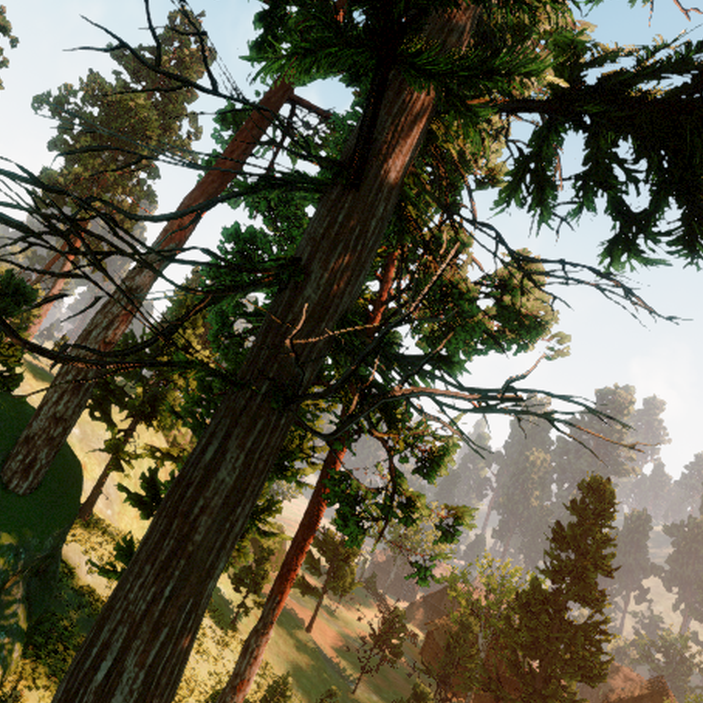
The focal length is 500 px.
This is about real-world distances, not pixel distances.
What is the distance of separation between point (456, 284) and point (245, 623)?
110 ft

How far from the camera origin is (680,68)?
29.3 ft

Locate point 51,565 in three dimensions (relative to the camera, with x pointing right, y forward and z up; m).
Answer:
(-12.03, 18.56, -8.58)

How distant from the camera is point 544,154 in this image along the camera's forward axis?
36.4 ft

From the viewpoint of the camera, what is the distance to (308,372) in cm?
860

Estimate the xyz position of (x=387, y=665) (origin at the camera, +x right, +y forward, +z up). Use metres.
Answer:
(3.43, 50.28, -31.60)

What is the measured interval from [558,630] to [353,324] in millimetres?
39090

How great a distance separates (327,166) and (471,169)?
12.3 metres

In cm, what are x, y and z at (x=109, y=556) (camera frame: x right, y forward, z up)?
(-1406, 2715, -1185)

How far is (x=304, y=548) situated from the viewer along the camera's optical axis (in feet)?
51.0

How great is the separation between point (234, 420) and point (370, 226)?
423 centimetres

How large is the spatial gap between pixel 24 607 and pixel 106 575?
2.79 metres

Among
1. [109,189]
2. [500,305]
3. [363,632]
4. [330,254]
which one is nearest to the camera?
[330,254]

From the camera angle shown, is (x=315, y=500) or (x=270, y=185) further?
(x=315, y=500)

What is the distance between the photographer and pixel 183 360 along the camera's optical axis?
695 cm

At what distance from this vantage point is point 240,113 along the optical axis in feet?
88.4

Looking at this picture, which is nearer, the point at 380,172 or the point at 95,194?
the point at 380,172

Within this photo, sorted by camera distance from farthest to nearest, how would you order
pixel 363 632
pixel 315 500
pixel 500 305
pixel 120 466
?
pixel 363 632, pixel 120 466, pixel 315 500, pixel 500 305

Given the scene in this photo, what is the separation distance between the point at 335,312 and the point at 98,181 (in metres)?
50.9

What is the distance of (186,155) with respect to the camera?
183 ft

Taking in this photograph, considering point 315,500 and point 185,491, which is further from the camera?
point 315,500

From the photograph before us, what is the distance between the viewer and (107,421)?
97.6 feet

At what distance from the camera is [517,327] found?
14.6 m
